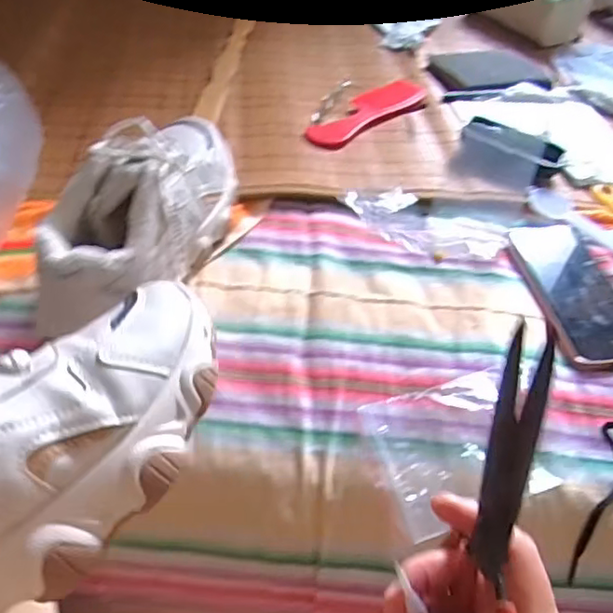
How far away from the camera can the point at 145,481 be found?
0.786 feet

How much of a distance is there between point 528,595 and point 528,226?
1.438 feet

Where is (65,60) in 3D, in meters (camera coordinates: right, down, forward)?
(-0.321, -0.328, 0.822)

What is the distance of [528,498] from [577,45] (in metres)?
0.88

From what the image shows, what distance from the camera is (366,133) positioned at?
28.16 inches

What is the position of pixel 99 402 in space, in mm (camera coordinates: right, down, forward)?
(-80, 37, 237)

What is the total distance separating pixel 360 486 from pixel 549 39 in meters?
0.86

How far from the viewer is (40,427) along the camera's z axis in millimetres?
225

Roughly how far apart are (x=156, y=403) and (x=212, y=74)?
0.66m

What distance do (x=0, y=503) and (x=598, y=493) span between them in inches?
15.75

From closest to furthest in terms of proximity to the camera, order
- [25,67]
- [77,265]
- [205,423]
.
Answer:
[77,265] → [205,423] → [25,67]

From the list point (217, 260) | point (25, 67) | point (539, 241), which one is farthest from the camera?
point (25, 67)

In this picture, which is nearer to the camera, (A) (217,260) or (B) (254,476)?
(B) (254,476)

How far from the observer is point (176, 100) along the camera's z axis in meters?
0.76

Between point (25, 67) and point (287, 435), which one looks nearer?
point (287, 435)

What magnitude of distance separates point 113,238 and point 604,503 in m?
0.41

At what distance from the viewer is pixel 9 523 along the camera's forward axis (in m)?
0.22

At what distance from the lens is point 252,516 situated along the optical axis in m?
0.43

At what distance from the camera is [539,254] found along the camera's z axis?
0.60m

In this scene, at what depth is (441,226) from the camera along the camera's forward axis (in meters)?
0.60

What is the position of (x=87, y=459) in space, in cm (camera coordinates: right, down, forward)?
(-8.3, 5.8, 23.2)

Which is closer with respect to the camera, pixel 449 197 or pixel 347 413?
pixel 347 413

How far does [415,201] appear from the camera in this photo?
602mm
